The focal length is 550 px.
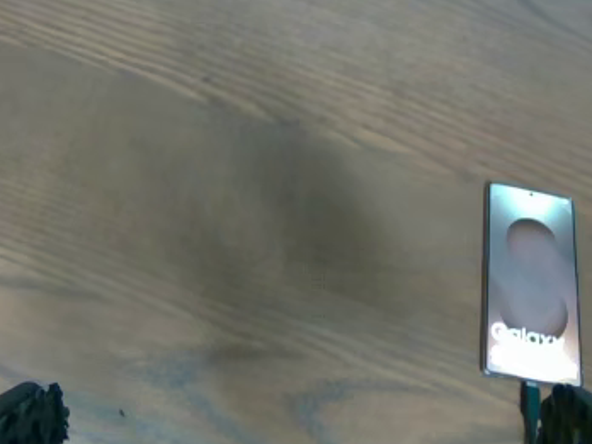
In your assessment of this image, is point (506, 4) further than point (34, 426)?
Yes

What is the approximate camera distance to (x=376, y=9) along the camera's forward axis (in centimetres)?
53.5

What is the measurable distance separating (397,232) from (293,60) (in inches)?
7.13

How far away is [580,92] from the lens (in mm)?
534

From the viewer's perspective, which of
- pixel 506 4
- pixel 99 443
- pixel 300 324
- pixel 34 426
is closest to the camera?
pixel 34 426

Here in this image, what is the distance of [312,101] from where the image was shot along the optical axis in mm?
478

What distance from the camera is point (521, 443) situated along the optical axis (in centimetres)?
38.8

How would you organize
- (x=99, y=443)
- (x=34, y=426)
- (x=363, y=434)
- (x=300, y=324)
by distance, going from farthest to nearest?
1. (x=300, y=324)
2. (x=363, y=434)
3. (x=99, y=443)
4. (x=34, y=426)

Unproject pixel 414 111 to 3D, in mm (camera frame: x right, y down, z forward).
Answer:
(105, -98, 491)

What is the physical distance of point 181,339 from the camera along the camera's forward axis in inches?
15.01

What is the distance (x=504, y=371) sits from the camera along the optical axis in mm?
404

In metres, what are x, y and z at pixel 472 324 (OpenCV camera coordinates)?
(0.134, 0.078, 0.419)

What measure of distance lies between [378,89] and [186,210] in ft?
0.676

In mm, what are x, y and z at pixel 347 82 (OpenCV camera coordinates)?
(46, -124, 493)

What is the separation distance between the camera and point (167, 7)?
0.495 m

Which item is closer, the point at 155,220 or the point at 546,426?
the point at 546,426

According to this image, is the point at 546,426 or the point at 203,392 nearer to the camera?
the point at 546,426

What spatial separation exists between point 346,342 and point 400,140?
184mm

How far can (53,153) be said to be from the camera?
421 mm

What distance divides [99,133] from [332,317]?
22.9 centimetres

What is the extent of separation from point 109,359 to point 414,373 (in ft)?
0.694

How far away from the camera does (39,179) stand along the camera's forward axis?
411 mm

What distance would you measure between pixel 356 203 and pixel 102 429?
24.4 centimetres
